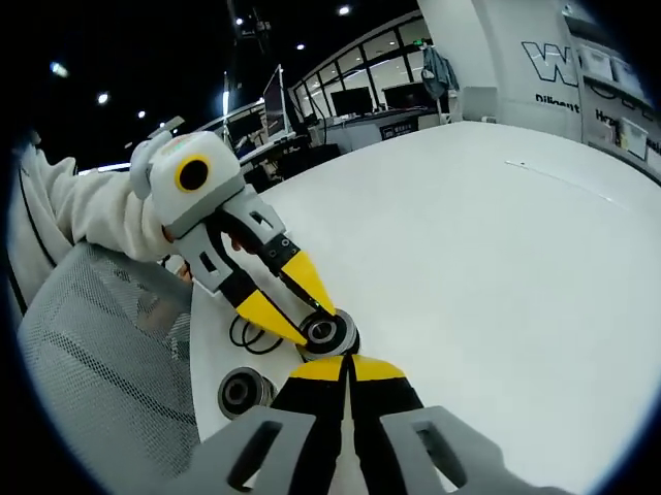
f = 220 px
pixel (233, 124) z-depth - 291.8 cm
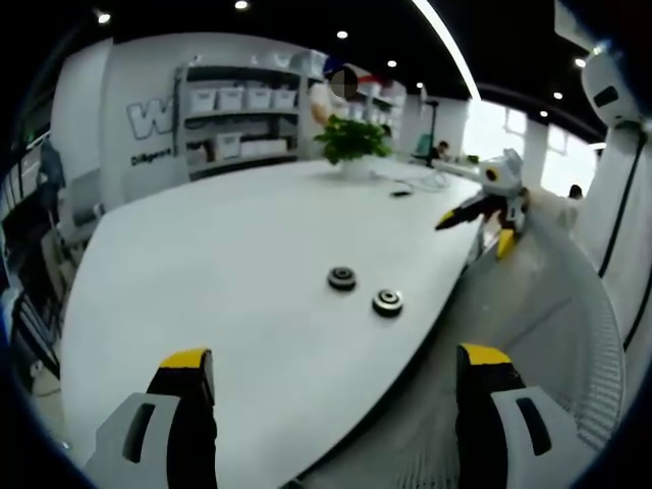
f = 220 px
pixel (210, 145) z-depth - 198.6 cm
